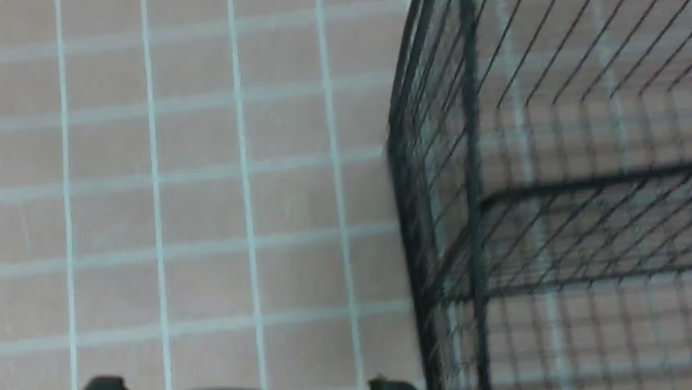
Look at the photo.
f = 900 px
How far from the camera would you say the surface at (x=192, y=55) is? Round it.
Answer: 49 cm
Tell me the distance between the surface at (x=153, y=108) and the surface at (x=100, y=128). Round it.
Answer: 3 cm
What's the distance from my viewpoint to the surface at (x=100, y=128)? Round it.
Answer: 48 cm
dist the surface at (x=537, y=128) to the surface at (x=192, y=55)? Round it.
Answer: 19 cm
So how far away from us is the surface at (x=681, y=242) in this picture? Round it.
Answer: 46 cm
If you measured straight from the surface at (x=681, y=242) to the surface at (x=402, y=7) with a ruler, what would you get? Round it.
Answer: 18 cm
